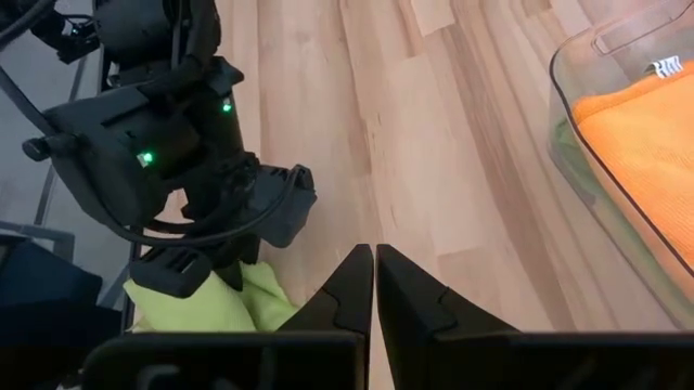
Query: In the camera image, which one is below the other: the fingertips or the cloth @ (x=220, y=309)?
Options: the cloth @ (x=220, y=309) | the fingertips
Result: the cloth @ (x=220, y=309)
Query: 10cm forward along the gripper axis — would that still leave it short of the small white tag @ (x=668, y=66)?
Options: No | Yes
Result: Yes
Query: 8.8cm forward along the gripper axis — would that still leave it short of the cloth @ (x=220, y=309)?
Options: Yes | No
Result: Yes
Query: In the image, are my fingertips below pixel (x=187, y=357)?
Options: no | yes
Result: no
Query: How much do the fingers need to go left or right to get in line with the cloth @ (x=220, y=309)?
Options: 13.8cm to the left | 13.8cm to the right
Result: 13.8cm to the left
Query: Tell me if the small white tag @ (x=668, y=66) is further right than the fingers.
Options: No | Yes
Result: Yes
